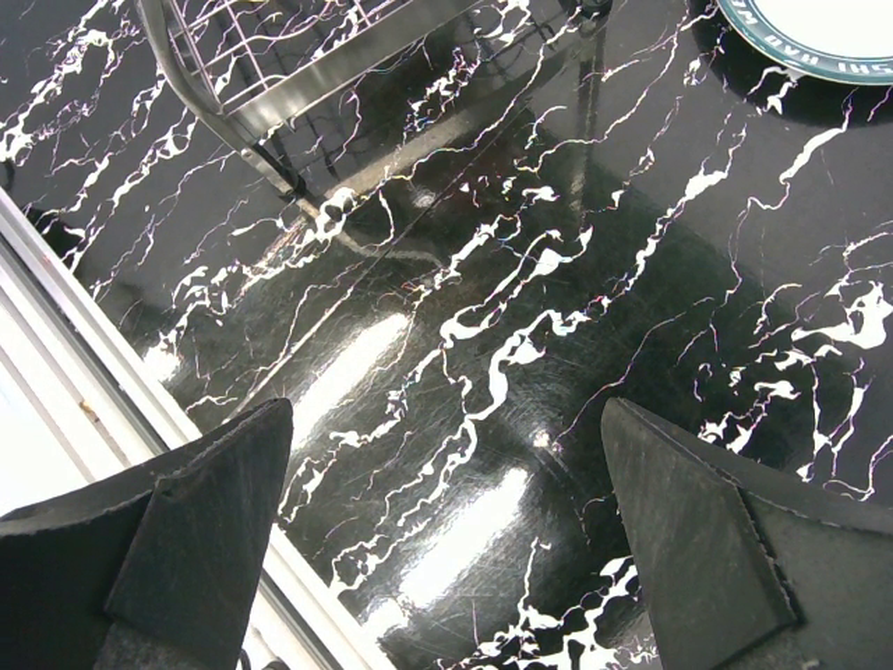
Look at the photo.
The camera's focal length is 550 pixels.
Operator: If the plate located at [835, 41] were pushed to the right in the image, would it end up nearer the photo's centre?
Robot: no
Operator: If the image is split into two equal columns numbered 0 and 1 from the left, which holds the plate located at [835, 41], column 1 or column 0?
Robot: column 1
